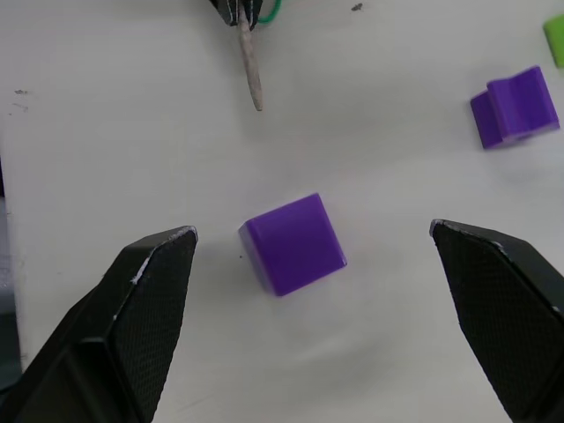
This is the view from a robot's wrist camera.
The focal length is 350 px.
Q: distance between point column 326, row 317 and point column 322, row 144 (inches)? A rough figure will do. Number only. Answer: 3
Depth ordering question: point column 286, row 50 in front of point column 26, row 320 relative to the camera? (Y/N) Answer: N
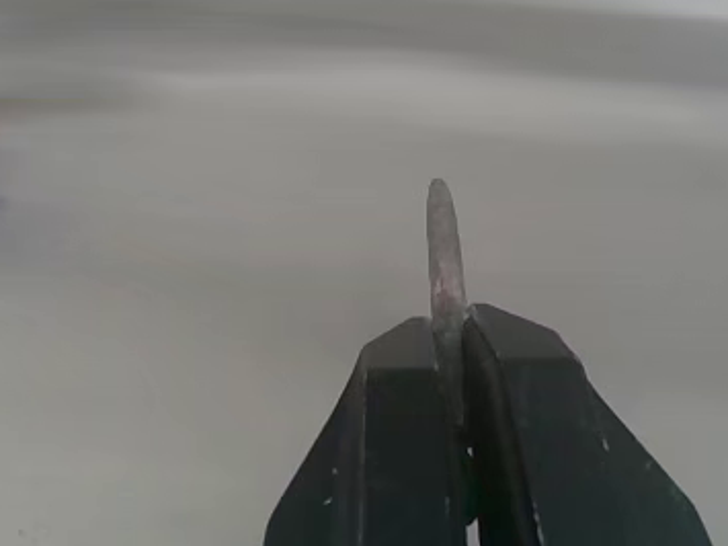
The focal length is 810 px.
Q: distance between point column 312, row 477 and point column 675, row 72 (inches)? A rough figure will do. Number only. Answer: 8
Depth ordering question: point column 312, row 477 in front of point column 632, row 101 relative to the camera? (Y/N) Answer: Y
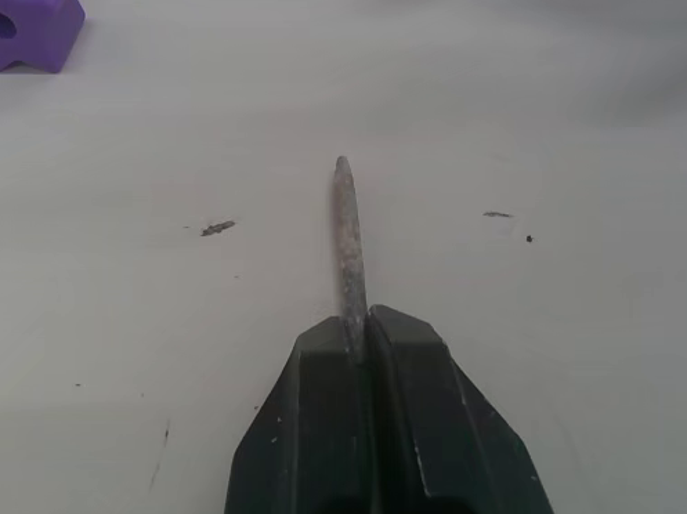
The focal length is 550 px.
Q: distance between point column 466, row 289 and point column 625, row 495 (inches)? A rough figure will do. Number only. Answer: 2
Depth ordering question: point column 383, row 254 in front of point column 625, row 495 relative to the camera? (Y/N) Answer: N
